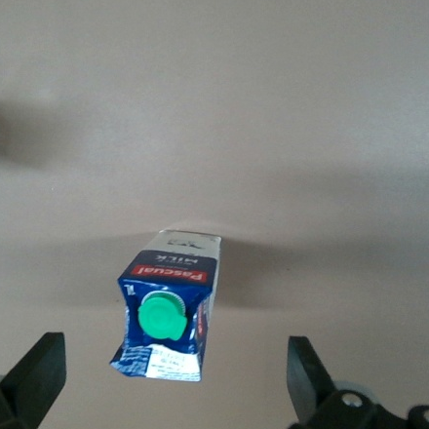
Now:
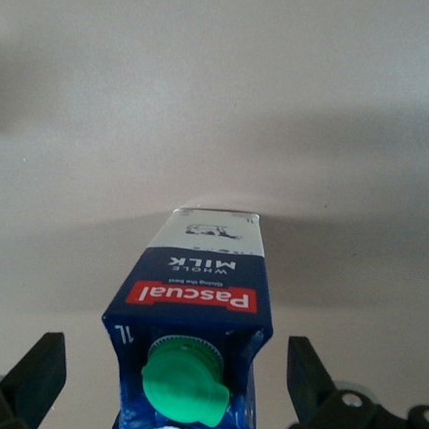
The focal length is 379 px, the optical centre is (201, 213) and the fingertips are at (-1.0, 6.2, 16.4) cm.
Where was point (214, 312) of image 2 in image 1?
[181, 280]
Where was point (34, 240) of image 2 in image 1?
[51, 248]
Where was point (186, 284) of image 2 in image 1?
[166, 267]
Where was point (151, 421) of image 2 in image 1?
[141, 342]
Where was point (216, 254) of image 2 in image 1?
[186, 255]
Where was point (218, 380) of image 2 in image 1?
[181, 314]
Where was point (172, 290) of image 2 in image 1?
[157, 269]
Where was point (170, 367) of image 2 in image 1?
[155, 307]
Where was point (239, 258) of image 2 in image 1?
[200, 258]
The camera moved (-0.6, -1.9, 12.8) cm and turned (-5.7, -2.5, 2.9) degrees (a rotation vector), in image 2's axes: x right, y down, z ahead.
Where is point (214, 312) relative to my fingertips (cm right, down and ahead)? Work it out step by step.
In image 1: (181, 280)
Lens distortion: small
With the camera's turn undone = (181, 280) rotated by (5.7, 2.5, -2.9) degrees = (200, 242)
Parallax in y = 242 − 312 = -70 px
Pixels from centre = 242 − 213 = 29 px
Depth = (focal length × move down − pixels from centre × move ahead) ÷ parallax = (379 × (-1.9) − 29 × 12.8) ÷ (-70) = (-720.1 − 371.2) ÷ (-70) = -1091.3 ÷ (-70) = 15.6 cm
Right of the camera = (x − centre x) × depth ÷ focal length = (214 − 201) × 15.6 ÷ 379 = 0.5 cm
Down from the camera = (y − centre y) × depth ÷ focal length = (312 − 213) × 15.6 ÷ 379 = 4.1 cm
From the fingertips = (right, down, depth) − fingertips = (0.5, 4.1, 15.6) − (-1.0, 6.2, 16.4) = (1.5, -2.1, -0.8) cm
Is that point where the fingertips would close? no
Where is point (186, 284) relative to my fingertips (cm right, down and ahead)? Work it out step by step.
In image 1: (166, 267)
Lens distortion: small
With the camera's turn undone = (166, 267) rotated by (5.7, 2.5, -2.9) degrees = (185, 230)
Parallax in y = 230 − 284 = -54 px
Pixels from centre = 230 − 213 = 17 px
Depth = (focal length × move down − pixels from centre × move ahead) ÷ parallax = (379 × (-1.9) − 17 × 12.8) ÷ (-54) = (-720.1 − 217.6) ÷ (-54) = -937.7 ÷ (-54) = 17.4 cm
Right of the camera = (x − centre x) × depth ÷ focal length = (186 − 201) × 17.4 ÷ 379 = -0.7 cm
Down from the camera = (y − centre y) × depth ÷ focal length = (284 − 213) × 17.4 ÷ 379 = 3.3 cm
From the fingertips = (right, down, depth) − fingertips = (-0.7, 3.3, 17.4) − (-1.0, 6.2, 16.4) = (0.3, -2.9, 1.0) cm
Is that point where the fingertips would close? no
